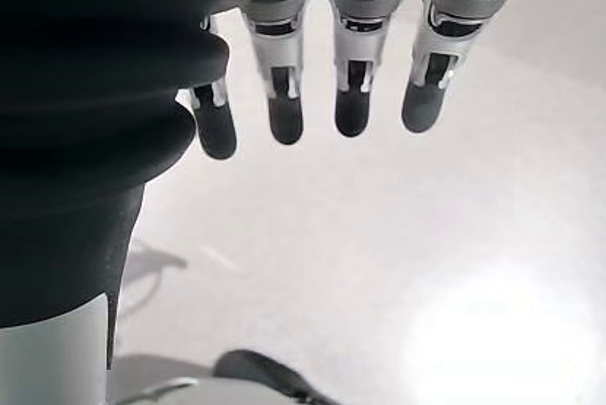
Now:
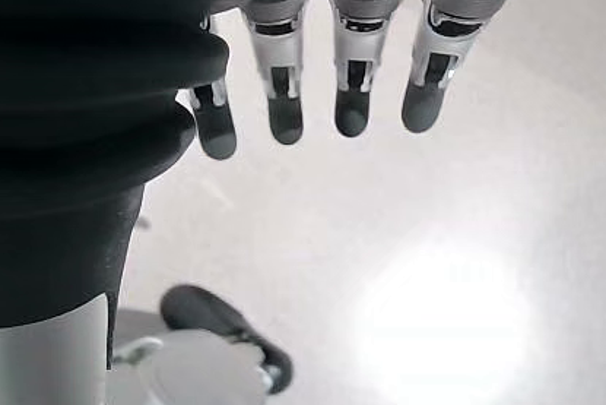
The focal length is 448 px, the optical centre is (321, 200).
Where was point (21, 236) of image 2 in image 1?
on the gripper
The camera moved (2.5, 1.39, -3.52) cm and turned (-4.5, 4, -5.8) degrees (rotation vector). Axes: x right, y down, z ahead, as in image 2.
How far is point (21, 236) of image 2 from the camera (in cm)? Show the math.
In image 1: it moves with the camera, so can't triangulate
Estimated depth ≈ 5.9 cm
